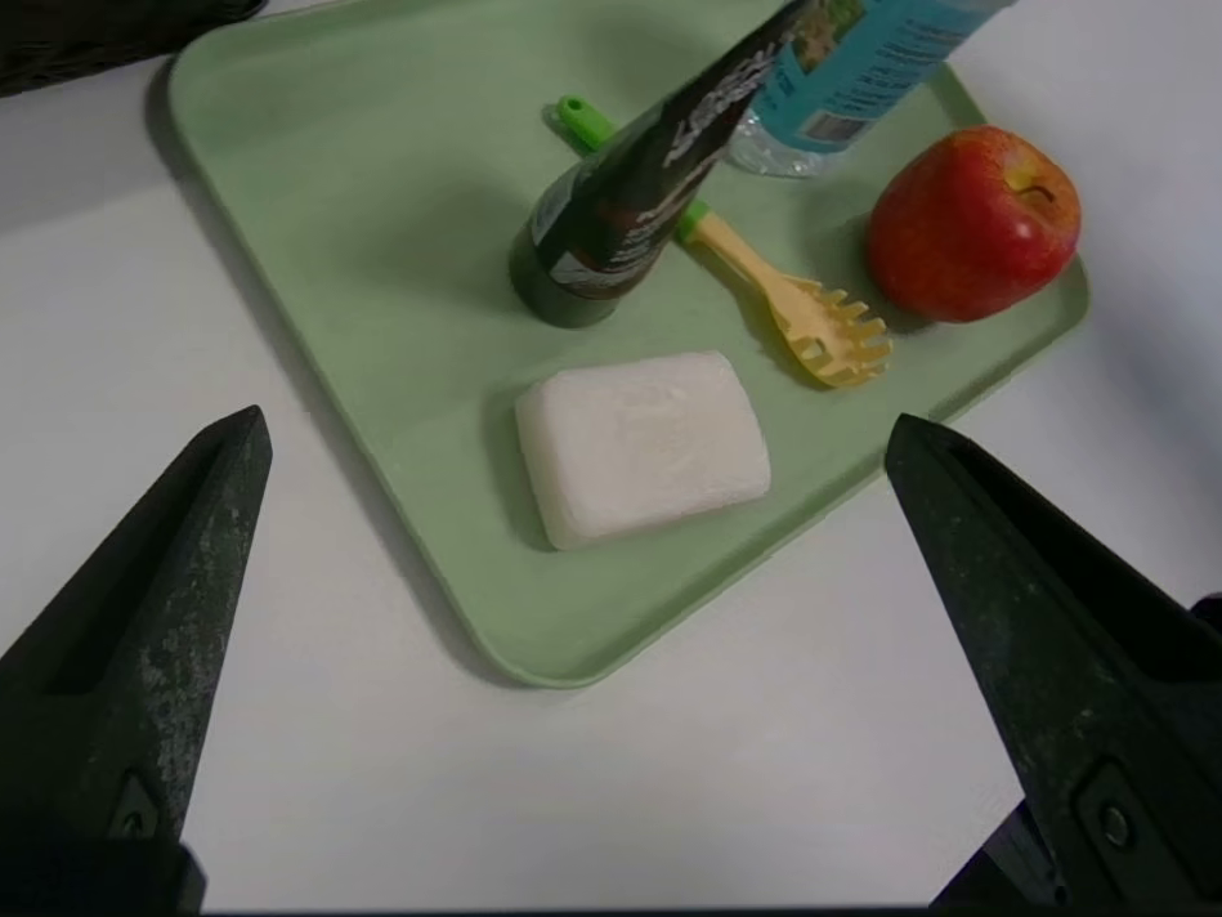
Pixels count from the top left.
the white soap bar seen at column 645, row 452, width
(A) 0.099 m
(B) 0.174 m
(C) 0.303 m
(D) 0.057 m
D
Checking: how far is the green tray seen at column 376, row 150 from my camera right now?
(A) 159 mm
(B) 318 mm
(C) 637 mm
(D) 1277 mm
B
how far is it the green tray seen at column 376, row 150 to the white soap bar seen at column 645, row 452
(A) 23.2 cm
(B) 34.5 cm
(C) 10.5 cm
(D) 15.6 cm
D
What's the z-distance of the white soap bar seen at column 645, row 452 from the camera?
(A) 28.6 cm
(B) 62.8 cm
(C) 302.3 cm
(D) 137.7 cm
A
